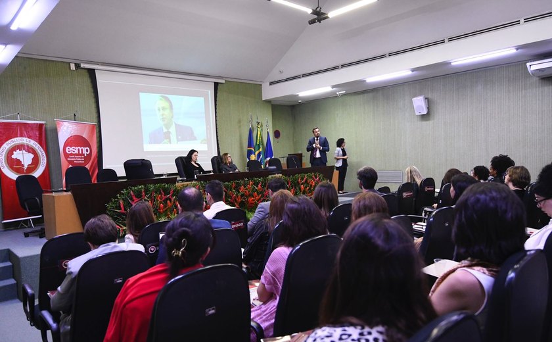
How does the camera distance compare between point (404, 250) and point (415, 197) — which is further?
point (415, 197)

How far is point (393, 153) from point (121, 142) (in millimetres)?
6472

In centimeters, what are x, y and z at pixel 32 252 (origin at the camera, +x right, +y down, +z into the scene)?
(-270, 90, 392)

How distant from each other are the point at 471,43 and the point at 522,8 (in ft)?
2.76

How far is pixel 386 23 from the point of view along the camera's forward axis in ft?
24.3

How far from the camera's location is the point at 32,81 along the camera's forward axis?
645 centimetres

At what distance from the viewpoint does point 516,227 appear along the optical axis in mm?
1180

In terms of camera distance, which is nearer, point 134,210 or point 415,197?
point 134,210

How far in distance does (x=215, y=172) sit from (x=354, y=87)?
14.3ft

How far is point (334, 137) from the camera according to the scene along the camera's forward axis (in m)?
10.4

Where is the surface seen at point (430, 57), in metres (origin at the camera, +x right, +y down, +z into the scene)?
(3.00, -2.21, 6.88)

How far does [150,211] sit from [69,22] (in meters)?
5.28

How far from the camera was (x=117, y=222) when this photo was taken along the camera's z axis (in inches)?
175

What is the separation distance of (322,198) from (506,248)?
74.4 inches

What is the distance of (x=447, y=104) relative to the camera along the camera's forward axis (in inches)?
315

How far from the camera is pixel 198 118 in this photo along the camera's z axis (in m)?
8.78

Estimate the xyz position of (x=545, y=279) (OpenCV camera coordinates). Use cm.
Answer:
(88, 35, 115)

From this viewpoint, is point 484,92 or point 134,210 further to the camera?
point 484,92

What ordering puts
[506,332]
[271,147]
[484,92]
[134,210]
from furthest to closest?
[271,147] → [484,92] → [134,210] → [506,332]

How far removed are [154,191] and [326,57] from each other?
5.74m

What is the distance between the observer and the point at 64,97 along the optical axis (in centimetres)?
679

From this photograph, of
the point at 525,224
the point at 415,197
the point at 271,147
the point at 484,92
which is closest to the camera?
the point at 525,224

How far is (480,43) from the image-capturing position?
6.24 meters
